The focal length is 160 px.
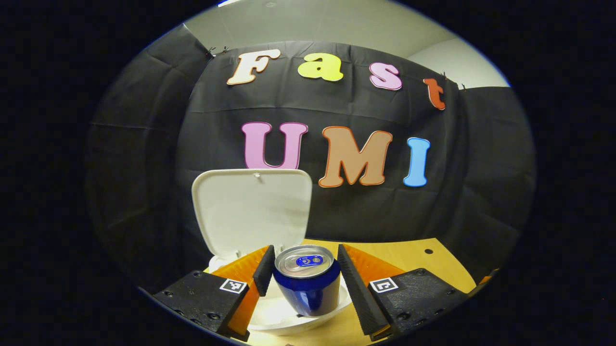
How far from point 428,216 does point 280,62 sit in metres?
1.266

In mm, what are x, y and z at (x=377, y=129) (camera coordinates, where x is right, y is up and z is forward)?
(313, 232, 608)

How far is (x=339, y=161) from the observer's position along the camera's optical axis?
63.6 centimetres

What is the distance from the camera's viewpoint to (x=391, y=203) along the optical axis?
665mm

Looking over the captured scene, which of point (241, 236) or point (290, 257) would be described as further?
point (241, 236)

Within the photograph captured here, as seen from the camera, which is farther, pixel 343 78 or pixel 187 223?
pixel 187 223

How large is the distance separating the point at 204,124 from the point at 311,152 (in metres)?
0.588

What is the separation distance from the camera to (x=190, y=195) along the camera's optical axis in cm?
66.0

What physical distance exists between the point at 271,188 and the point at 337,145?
463mm

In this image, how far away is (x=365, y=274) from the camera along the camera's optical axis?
0.080 meters

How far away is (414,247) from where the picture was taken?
23.15 inches

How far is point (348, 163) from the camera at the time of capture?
2.089 feet

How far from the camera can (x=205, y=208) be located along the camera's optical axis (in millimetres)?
200

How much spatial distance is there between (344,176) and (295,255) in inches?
21.87

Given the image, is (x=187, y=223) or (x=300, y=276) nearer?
(x=300, y=276)

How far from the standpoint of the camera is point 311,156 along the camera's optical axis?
25.19 inches

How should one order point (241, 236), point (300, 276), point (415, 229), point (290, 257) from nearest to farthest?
point (300, 276), point (290, 257), point (241, 236), point (415, 229)

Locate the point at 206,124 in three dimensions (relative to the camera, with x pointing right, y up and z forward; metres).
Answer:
(-0.533, 0.301, 0.625)

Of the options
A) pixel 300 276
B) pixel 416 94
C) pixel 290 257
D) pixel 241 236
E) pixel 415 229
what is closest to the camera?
pixel 300 276

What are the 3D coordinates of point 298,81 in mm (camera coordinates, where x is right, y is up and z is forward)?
(-45, 498, 593)

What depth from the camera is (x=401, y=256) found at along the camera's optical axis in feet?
1.761

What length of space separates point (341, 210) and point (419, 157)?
49.5cm

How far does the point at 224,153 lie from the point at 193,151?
7.97 inches
